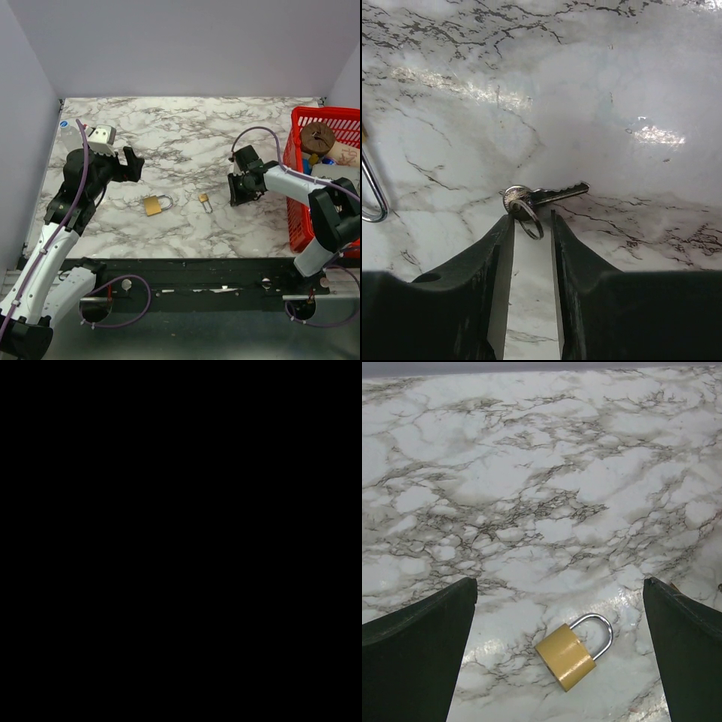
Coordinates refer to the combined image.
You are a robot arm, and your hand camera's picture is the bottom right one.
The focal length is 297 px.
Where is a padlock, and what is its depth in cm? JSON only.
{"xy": [570, 653], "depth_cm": 36.5}
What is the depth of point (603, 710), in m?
0.36
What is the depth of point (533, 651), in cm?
37.5
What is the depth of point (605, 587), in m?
0.43
